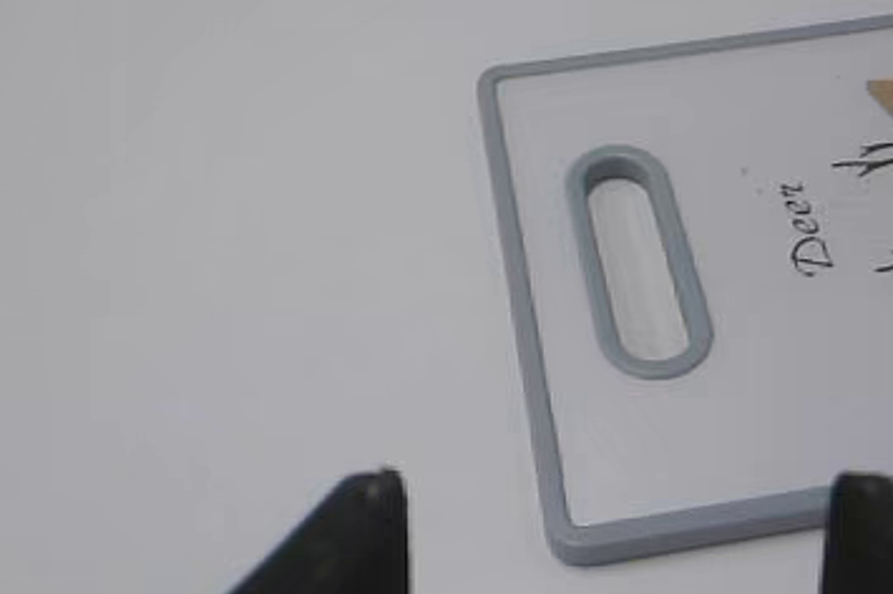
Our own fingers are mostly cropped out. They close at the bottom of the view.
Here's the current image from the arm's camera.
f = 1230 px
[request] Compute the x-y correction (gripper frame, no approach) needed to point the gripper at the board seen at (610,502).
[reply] 0.2 cm to the right / 14.1 cm down
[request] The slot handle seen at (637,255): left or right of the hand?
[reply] Right
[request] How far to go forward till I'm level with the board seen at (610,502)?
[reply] 23.2 cm
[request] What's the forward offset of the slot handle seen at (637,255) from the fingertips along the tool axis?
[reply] 32.5 cm
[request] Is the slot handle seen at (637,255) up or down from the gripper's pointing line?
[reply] Down
